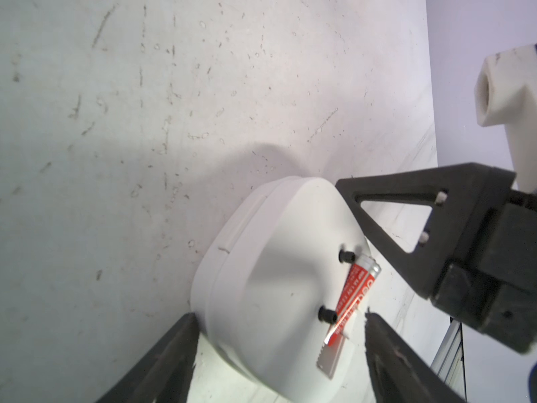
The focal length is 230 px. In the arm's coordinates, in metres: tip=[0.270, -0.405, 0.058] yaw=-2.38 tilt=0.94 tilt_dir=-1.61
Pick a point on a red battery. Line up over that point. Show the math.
Red battery: pixel (366, 270)
Spot straight below the gripper: (280, 325)
Error right in the picture ≈ 0.061 m
Error up in the picture ≈ 0.015 m
Picture right, in the arm's axes = (cos(yaw), sin(yaw)) = (cos(-2.38), sin(-2.38)) = (-0.724, -0.690)
Picture up, in the arm's axes = (-sin(yaw), cos(yaw)) = (0.690, -0.724)
Move = error right · picture right + error up · picture up = 0.061 · (-0.724, -0.690) + 0.015 · (0.690, -0.724) = (-0.034, -0.053) m
New position = tip + move = (0.270, -0.405) + (-0.034, -0.053) = (0.236, -0.458) m
Distance to move = √((-0.034)² + (-0.053)²) = 0.063 m
Lined up already (within 0.02 m)? 0.063 ≥ 0.02, so no
